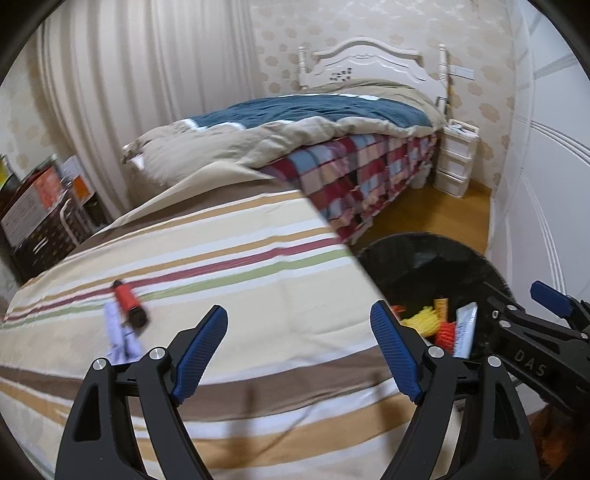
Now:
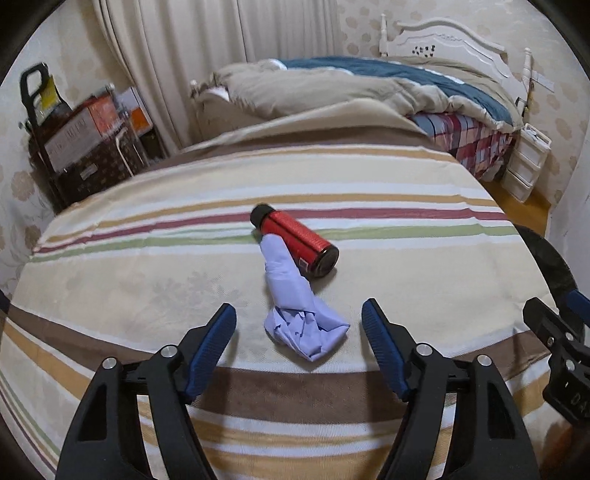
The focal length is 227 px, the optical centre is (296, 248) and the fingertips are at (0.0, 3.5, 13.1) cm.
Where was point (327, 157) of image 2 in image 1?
[175, 228]
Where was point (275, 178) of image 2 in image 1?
[138, 255]
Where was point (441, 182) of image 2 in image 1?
[261, 228]
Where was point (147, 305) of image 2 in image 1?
[68, 350]
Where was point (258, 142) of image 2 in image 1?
[138, 222]
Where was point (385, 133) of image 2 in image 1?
[232, 190]
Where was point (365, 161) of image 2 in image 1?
[204, 224]
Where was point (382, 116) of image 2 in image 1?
[225, 176]
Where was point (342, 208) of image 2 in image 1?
[169, 273]
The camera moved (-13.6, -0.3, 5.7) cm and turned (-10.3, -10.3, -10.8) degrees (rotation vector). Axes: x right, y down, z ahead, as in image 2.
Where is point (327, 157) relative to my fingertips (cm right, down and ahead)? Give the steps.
Match in image 1: (175, 228)
Lens distortion: too large to triangulate
Depth by eye: about 23.5 cm
Right of the camera: about 3.5 cm
Down from the camera: about -10.0 cm
From the fingertips = (right, down, depth) - fingertips = (3.5, -10.0, 23.5) - (0.0, 3.5, 13.1) = (3.5, -13.5, 10.4) cm
Between the fingers? no
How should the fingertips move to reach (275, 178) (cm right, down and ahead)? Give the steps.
Match in image 1: (138, 255)
Lens distortion: too large to triangulate
Depth by eye: about 21.8 cm
Right of the camera: about -2.1 cm
Down from the camera: about -7.0 cm
From the fingertips = (right, down, depth) - fingertips = (-2.1, -7.0, 21.8) - (0.0, 3.5, 13.1) = (-2.1, -10.5, 8.7) cm
Between the fingers? no
